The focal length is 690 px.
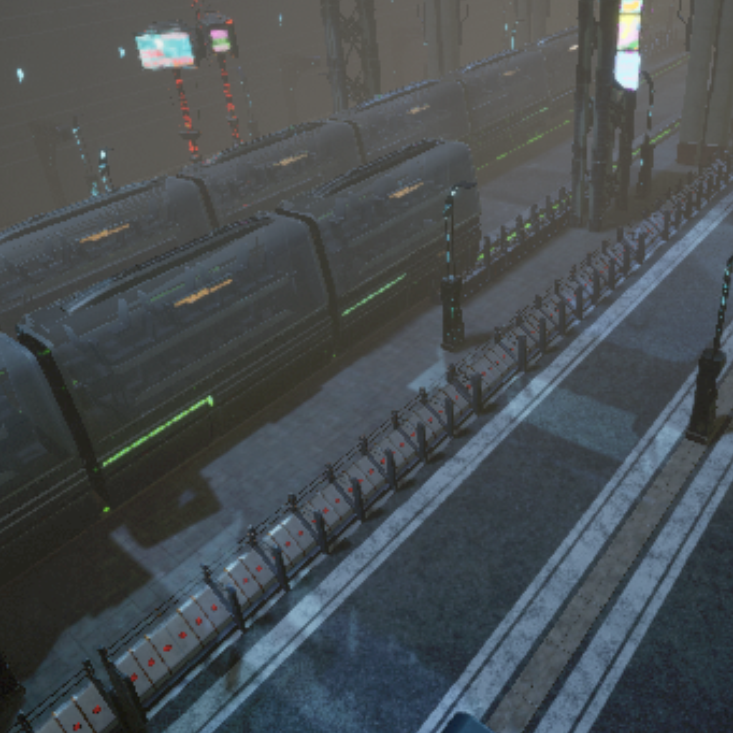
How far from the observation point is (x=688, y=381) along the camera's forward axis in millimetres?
19685

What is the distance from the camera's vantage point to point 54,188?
37193 millimetres

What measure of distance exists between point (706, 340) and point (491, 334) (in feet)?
21.3

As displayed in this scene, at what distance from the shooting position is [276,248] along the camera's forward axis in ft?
69.7

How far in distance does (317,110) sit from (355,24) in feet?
58.3

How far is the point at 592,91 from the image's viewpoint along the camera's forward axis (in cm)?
4384

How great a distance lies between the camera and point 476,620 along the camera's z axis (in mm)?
14236

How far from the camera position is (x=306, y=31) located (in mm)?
47133

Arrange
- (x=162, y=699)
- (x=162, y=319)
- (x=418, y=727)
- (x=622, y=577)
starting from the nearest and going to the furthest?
(x=418, y=727), (x=162, y=699), (x=622, y=577), (x=162, y=319)

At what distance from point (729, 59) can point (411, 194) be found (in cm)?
1830

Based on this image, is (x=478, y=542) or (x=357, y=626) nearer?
(x=357, y=626)

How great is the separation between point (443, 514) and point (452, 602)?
2356 millimetres

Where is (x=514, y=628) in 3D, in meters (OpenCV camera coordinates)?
(2.87, 4.98, 14.01)

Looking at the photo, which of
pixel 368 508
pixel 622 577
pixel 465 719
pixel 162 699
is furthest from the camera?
pixel 368 508

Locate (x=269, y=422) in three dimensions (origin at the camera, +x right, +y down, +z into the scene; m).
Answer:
(-2.78, 1.50, 20.06)

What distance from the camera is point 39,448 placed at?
698 inches

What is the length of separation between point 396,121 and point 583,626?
2421 cm

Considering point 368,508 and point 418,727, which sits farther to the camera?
point 368,508

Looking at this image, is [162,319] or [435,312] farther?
[435,312]

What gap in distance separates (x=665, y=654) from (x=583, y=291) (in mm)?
13080

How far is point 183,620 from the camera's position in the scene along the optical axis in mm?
14143

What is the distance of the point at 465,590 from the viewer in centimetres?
1483

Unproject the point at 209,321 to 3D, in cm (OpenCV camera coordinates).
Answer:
(-413, -127, 1806)
